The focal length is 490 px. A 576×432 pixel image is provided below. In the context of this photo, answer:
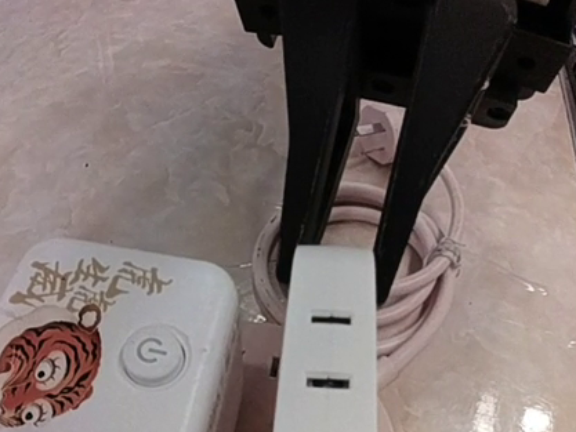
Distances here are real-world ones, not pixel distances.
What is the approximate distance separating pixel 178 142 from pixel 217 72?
0.324 ft

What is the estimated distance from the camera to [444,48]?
0.103m

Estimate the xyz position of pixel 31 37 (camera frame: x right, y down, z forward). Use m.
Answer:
(-0.261, -0.185, 0.430)

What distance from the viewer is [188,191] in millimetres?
263

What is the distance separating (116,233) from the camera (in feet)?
0.777

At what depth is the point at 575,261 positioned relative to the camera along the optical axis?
23.9 cm

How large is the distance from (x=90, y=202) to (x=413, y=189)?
200 mm

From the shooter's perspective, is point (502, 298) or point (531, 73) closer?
point (531, 73)

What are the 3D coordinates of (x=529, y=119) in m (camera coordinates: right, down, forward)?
(0.190, -0.080, 0.350)

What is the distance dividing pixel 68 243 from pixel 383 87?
0.110 m

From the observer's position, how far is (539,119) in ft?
1.159

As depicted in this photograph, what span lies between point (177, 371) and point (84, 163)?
0.222 metres

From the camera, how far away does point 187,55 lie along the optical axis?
1.268ft

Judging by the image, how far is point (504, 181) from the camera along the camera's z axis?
0.287m

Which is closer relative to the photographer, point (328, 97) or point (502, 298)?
point (328, 97)

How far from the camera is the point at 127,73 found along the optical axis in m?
0.363

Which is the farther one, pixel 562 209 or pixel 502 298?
pixel 562 209

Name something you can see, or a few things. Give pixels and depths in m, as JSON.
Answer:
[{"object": "white adapter", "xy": [322, 410], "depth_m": 0.072}]
